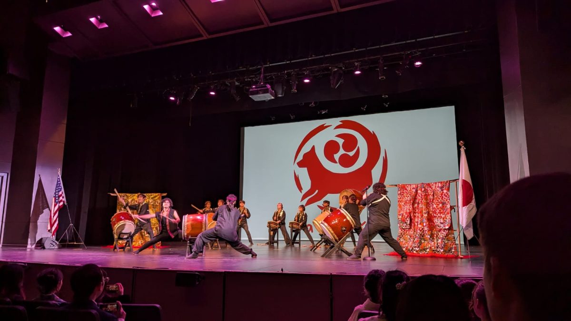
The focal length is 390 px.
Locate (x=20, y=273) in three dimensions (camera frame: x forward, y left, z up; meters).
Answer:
(2.83, 1.93, -0.83)

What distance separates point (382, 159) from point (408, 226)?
275 centimetres

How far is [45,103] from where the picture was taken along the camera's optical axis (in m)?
10.1

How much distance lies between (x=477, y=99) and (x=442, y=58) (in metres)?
1.38

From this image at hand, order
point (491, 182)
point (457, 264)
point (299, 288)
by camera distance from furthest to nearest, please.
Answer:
point (491, 182) → point (457, 264) → point (299, 288)

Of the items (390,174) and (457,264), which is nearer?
(457,264)

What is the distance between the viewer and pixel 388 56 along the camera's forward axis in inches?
350

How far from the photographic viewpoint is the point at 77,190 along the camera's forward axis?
11.6 m

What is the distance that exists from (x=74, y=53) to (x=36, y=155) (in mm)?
2815

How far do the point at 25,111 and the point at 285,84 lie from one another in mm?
6677

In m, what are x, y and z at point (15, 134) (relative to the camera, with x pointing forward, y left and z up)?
(9.83, 6.81, 0.66)

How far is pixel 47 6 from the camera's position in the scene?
8945mm

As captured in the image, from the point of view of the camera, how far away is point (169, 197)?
40.3 ft

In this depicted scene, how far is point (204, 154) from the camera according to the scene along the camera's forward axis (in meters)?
12.3

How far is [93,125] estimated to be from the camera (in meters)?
11.9

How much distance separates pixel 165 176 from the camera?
40.5 feet

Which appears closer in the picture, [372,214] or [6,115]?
[372,214]

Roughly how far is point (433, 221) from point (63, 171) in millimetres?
10566

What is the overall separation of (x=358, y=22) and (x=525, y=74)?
3.62 metres

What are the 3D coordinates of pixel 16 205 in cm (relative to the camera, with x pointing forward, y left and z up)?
(961, 665, -110)

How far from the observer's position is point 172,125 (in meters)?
12.3

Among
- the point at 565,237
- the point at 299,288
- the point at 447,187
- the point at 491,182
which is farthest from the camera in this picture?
the point at 491,182

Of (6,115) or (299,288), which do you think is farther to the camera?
(6,115)
